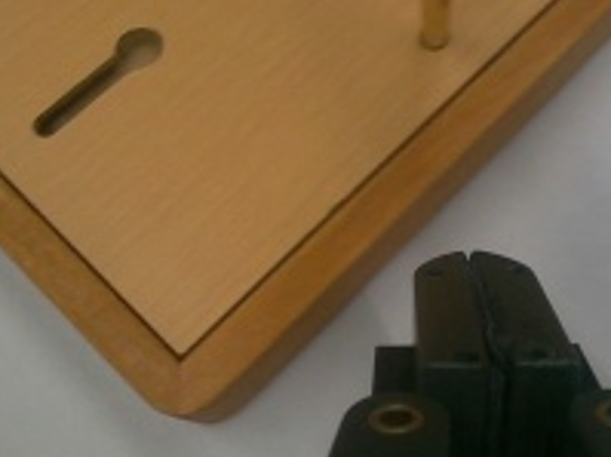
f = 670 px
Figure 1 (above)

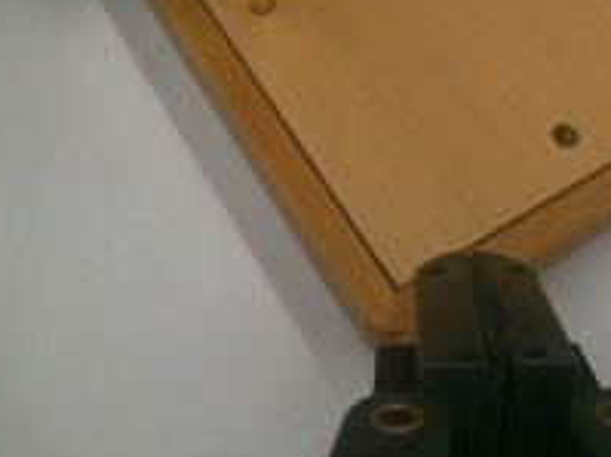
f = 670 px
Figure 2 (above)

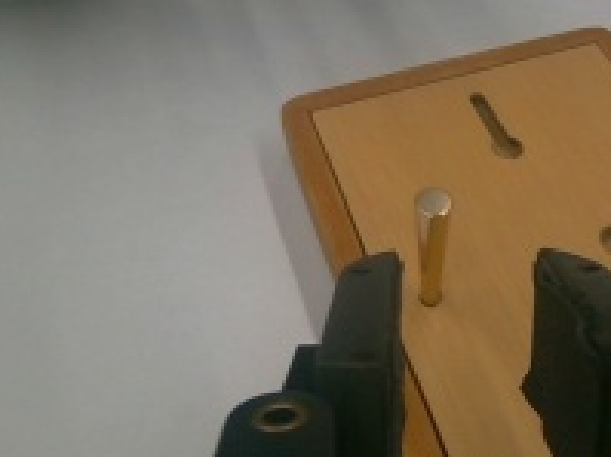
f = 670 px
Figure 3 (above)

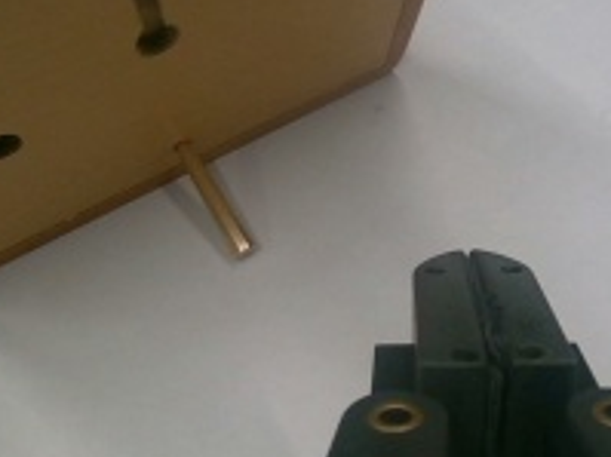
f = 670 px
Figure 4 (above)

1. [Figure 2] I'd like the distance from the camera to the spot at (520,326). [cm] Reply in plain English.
About 8.0 centimeters from the camera.
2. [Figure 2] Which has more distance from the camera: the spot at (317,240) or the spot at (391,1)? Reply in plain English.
The spot at (391,1), I'd say.
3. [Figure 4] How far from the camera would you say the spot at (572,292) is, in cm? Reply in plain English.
I'd estimate 18.3 centimeters.
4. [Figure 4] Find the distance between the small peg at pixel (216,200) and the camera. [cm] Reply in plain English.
Around 21.0 centimeters.
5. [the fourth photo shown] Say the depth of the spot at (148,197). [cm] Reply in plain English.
23.0 centimeters.
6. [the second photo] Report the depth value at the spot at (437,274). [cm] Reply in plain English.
The depth is 9.8 centimeters.
